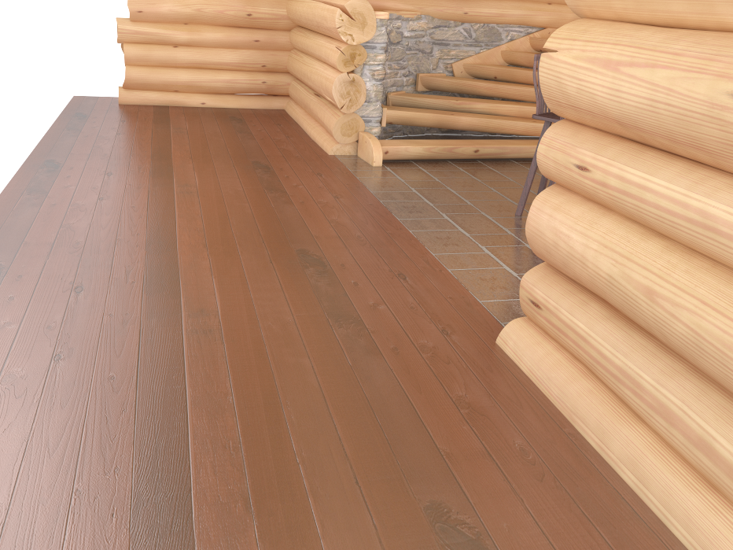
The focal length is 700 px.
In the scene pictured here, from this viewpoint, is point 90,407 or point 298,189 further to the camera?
point 298,189

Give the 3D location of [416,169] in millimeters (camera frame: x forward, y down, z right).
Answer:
(7343, -1108, 526)

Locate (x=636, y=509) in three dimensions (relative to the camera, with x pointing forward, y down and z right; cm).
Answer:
(251, 85, 98)

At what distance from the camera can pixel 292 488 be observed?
2506 millimetres

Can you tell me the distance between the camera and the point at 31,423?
277 cm

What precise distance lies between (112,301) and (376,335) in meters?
1.47

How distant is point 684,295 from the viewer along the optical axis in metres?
2.41

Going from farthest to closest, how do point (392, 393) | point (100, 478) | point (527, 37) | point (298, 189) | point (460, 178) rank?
point (527, 37), point (460, 178), point (298, 189), point (392, 393), point (100, 478)

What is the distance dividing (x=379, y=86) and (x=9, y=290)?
4772 mm

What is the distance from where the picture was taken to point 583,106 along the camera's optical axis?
300 cm

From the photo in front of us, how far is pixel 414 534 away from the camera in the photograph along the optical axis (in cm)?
233

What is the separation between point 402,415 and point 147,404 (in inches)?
42.5

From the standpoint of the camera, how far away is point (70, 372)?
124 inches

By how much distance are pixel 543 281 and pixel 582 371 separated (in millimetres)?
527

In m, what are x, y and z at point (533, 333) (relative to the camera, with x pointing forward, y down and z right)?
(3.52, 0.29, 0.85)

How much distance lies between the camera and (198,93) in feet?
33.2

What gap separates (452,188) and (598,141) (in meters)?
3.71

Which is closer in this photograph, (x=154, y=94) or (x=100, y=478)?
(x=100, y=478)

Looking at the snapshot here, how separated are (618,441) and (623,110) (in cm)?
130

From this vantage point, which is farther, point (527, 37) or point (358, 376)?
point (527, 37)

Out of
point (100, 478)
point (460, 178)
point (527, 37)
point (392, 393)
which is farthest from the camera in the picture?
point (527, 37)

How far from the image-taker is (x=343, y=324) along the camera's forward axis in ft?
12.4

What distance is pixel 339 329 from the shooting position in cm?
372
